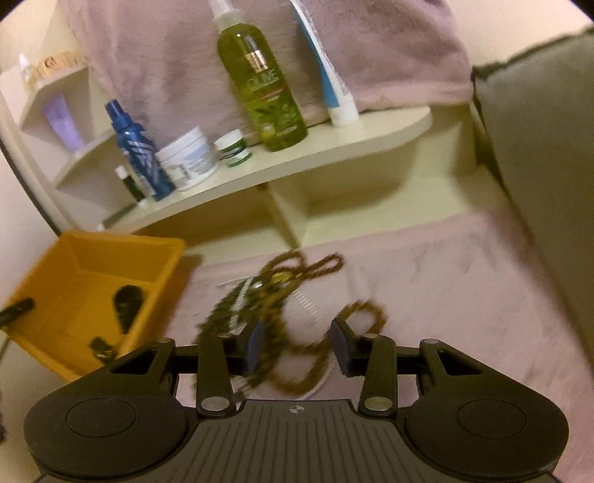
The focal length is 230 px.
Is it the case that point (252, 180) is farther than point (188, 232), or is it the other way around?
point (188, 232)

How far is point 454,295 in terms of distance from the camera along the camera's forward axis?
0.15 meters

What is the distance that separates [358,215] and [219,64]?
0.23m

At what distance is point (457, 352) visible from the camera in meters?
0.07

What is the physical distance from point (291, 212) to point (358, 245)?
8.3cm

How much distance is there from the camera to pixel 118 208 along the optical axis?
1.236 feet

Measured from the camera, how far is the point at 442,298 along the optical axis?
156 mm

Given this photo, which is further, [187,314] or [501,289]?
[187,314]

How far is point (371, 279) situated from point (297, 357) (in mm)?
87

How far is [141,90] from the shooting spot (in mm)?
223

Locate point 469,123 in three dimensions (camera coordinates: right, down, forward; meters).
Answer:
(0.204, -0.148, 0.205)

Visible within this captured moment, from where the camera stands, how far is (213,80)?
0.22 metres

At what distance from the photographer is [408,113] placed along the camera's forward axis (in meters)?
0.19

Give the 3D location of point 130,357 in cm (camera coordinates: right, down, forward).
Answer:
(-6.0, 3.9, 7.2)

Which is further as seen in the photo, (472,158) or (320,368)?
(472,158)

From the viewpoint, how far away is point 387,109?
207mm

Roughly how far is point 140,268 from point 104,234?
0.08m
